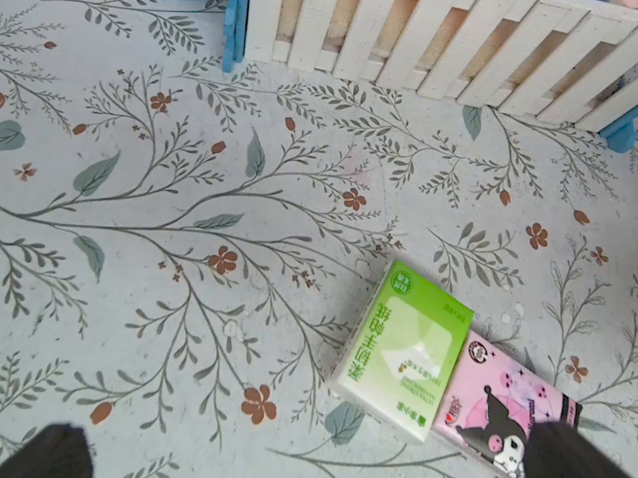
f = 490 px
How much jaw opening does the green packet at column 404, row 347 require? Answer: roughly 5.4 cm
Estimate the real-world distance between the green packet at column 404, row 347 and the pink packet at column 501, row 399. Answer: roughly 5.6 cm
How far away from the viewer does the green packet at column 404, row 347 sit? Answer: roughly 25.7 cm
